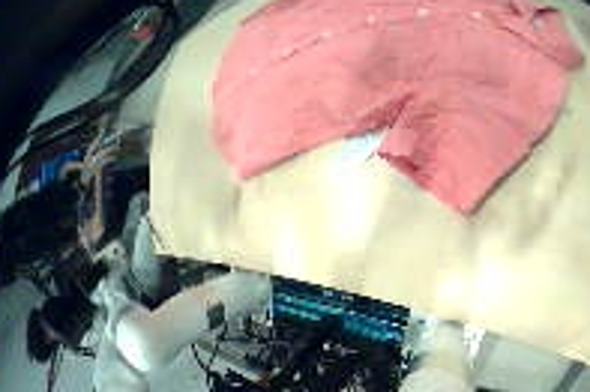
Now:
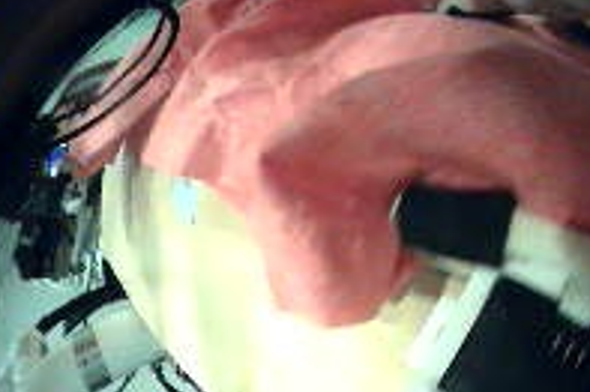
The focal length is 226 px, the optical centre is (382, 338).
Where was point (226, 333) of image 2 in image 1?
[359, 232]
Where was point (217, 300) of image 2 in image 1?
[356, 219]
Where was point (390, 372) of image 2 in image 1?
[428, 221]
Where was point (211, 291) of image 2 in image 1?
[352, 216]
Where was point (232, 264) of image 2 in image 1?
[367, 203]
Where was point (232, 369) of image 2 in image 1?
[359, 250]
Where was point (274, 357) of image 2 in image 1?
[386, 232]
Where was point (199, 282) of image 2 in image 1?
[343, 215]
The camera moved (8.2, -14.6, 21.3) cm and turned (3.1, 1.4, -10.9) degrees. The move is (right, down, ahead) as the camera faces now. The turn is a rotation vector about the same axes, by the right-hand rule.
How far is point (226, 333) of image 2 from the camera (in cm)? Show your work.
Match in image 1: (359, 232)
Lens distortion: too large to triangulate
Estimated depth ≈ 12.1 cm
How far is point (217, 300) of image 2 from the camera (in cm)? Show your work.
Match in image 1: (356, 219)
Lens distortion: too large to triangulate
Estimated depth ≈ 11.3 cm
